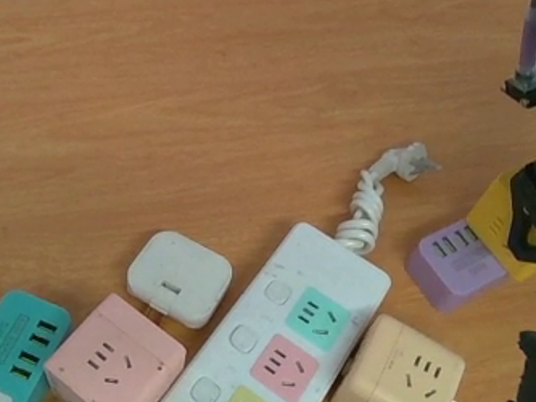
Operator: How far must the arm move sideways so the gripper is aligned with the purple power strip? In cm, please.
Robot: right: 16.8 cm
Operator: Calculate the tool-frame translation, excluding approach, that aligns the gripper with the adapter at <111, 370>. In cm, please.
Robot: left: 5.8 cm, down: 19.5 cm
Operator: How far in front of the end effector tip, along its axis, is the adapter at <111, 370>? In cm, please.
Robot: 19.2 cm
